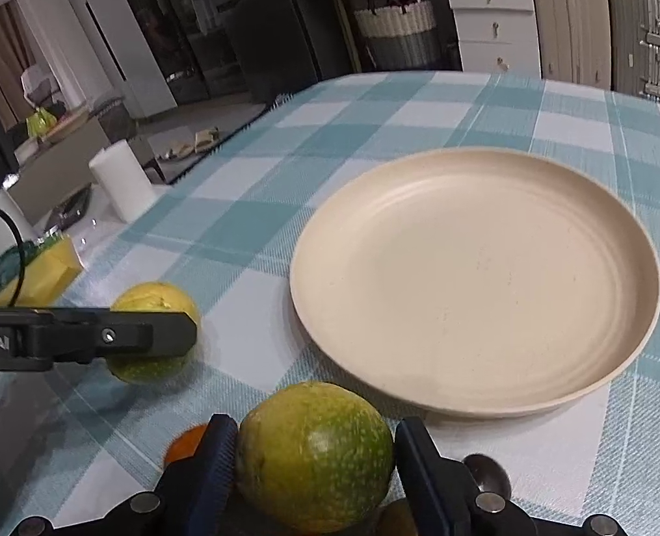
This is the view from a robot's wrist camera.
Operator: Okay, how far behind pixel 313,329 does pixel 380,162 sit? (Unit: inches) Round it. Leave out the unit.
Robot: 6
Operator: Tell me how far into the scene the round cream plate near 616,334 sits, measured from the camera. (Unit: inches) Round it. Leave out the unit.
Robot: 6
Operator: If I'm looking through this camera, how far away is pixel 580,49? (Unit: inches) Round it. Leave out the unit.
Robot: 53
Operator: Am I right that the speckled green-yellow round fruit near 316,454 is closer to the camera than pixel 438,29, or not?
Robot: yep
Operator: At what distance from the camera does pixel 642,265 appear? (Unit: inches) Round it. Leave out the unit.
Robot: 7
Operator: Is pixel 204,13 at less than 200 inches from the camera?
Robot: yep
Operator: In this picture, how far from the camera is pixel 238,88? (Unit: inches) Round it. Leave out the unit.
Robot: 110
